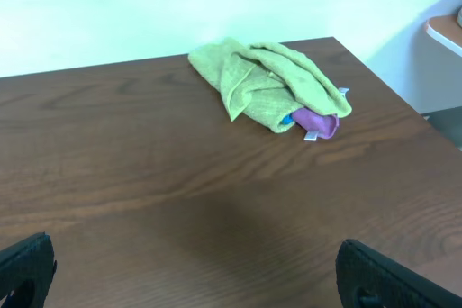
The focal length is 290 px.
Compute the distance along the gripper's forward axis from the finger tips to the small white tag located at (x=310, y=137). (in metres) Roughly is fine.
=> Something like 0.39 metres.
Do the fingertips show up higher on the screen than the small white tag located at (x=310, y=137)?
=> No.
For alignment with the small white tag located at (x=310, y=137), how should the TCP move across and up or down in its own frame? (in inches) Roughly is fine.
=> It's 8 inches to the right and 4 inches down in the gripper's frame.
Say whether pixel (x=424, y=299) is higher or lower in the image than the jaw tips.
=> In the image, pixel (x=424, y=299) appears lower than the jaw tips.
